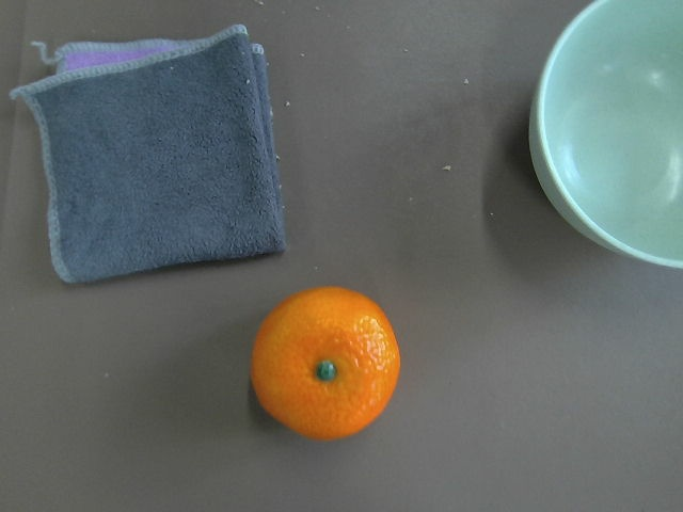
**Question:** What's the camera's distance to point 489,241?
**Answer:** 10.9 inches

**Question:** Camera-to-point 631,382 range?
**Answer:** 10.7 inches

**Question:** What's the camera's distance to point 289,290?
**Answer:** 10.9 inches

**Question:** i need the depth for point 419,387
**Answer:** 10.7 inches

